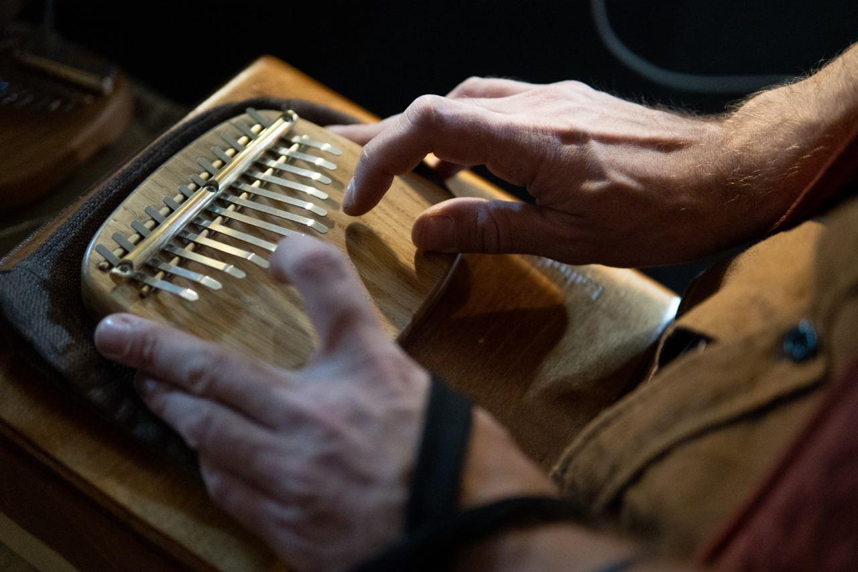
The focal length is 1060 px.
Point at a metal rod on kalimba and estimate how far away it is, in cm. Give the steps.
Pixel: (202, 198)
Edge pixels: (118, 274), (294, 114)
Span in pixels = √((294 − 118)² + (274 − 114)²) = 238 px
True span ≈ 10.6 cm
Distance = focal length × true span / span in pixels = 1060 × 10.6 / 238 = 47.2 cm
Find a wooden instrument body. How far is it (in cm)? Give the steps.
Pixel: (257, 293)
Edge pixels: (82, 267), (453, 257)
Span in pixels = √((453 − 82)² + (267 − 257)²) = 371 px
True span ≈ 16.3 cm
Distance = focal length × true span / span in pixels = 1060 × 16.3 / 371 = 46.6 cm
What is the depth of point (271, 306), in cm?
44.6
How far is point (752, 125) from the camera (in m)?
0.506
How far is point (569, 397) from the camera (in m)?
0.486
